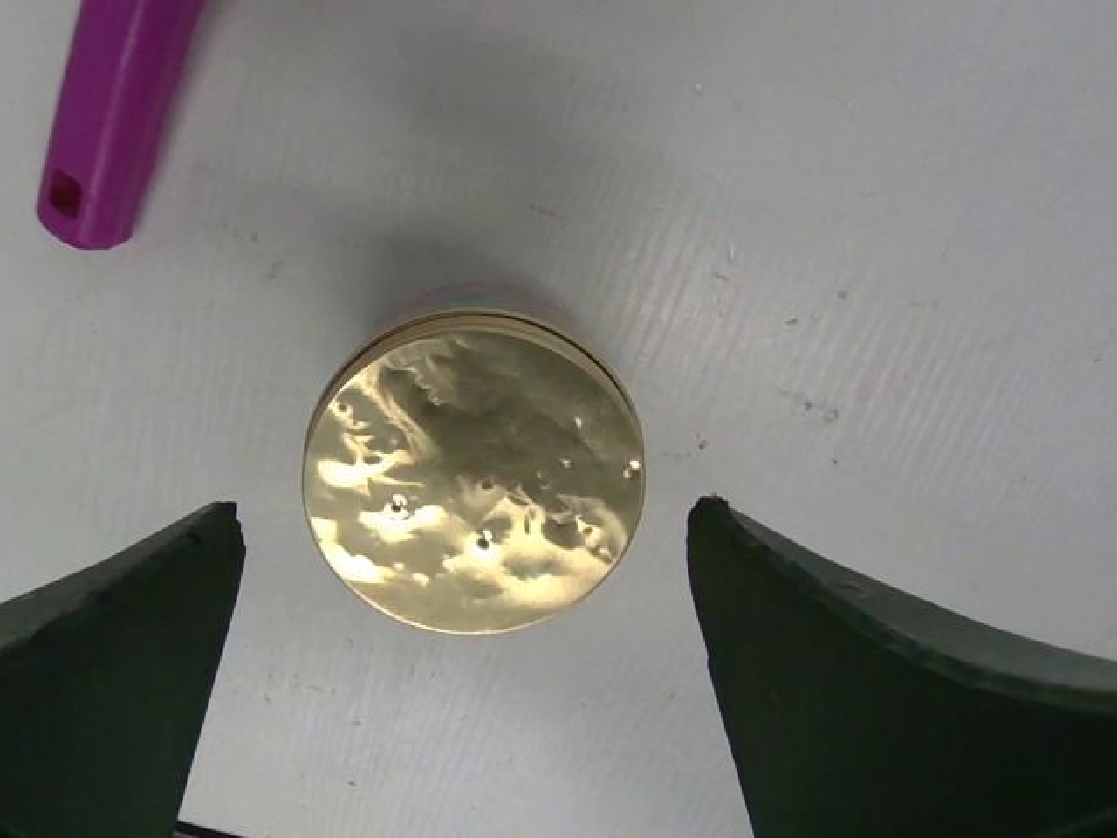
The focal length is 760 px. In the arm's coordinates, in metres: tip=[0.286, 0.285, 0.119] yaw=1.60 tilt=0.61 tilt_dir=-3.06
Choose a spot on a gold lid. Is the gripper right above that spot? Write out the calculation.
Gold lid: pixel (475, 435)
Spot straight below the gripper: (468, 466)
Error right in the image ≈ 0.001 m
Error up in the image ≈ 0.007 m
Image right, in the arm's axes = (cos(yaw), sin(yaw)) = (cos(1.60), sin(1.60)) = (-0.029, 1.000)
Image up, in the arm's axes = (-sin(yaw), cos(yaw)) = (-1.000, -0.029)
Move = error right × image right + error up × image up = 0.001 × (-0.029, 1.000) + 0.007 × (-1.000, -0.029) = (-0.007, 0.001) m
Target = tip + move = (0.286, 0.285) + (-0.007, 0.001) = (0.279, 0.286) m
Length of the move = √((-0.007)² + 0.001²) = 0.007 m
Lined up (within 0.02 m)? 0.007 < 0.02, so yes
